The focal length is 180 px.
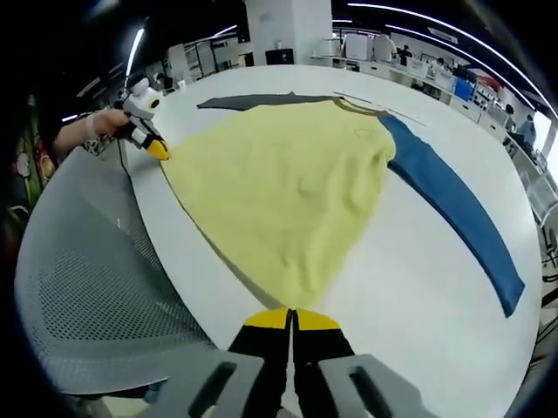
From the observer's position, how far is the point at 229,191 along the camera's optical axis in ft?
0.711

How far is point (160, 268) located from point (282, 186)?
17.0 centimetres

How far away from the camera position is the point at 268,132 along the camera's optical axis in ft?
0.963

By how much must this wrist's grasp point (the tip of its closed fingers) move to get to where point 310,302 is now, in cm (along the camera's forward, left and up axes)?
(0.8, -0.6, -0.8)

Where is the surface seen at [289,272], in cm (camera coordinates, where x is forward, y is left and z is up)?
(15.2, 0.0, -4.2)

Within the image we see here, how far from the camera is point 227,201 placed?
207mm

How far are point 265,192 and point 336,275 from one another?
0.399 feet

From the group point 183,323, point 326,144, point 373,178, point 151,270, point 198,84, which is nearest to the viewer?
point 183,323

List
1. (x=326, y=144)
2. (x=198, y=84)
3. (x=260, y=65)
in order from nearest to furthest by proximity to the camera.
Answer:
1. (x=326, y=144)
2. (x=198, y=84)
3. (x=260, y=65)

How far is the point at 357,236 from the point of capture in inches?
6.56

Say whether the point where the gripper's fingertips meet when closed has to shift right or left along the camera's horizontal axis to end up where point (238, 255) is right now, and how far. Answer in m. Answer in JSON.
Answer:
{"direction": "left", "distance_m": 0.058}

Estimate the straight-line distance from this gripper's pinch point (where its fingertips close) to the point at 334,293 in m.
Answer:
0.028

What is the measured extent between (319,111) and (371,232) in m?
0.298

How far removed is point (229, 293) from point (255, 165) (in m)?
0.169

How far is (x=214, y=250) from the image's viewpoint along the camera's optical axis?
0.171 meters

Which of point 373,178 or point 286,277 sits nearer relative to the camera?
point 286,277

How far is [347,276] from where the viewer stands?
5.76 inches

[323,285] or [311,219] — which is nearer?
[323,285]

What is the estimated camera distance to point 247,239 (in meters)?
0.175

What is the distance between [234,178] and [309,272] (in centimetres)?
15.6

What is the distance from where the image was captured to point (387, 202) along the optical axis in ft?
0.619

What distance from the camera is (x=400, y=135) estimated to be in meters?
0.273

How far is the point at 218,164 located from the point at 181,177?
64 mm

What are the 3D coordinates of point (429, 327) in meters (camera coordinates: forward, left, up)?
(0.107, -0.125, -0.094)

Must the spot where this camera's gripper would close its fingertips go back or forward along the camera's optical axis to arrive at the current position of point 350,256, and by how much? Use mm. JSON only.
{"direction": "forward", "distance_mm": 29}

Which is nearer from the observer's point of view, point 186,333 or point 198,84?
point 186,333

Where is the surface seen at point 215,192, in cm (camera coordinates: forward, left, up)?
(21.8, 9.2, 3.9)
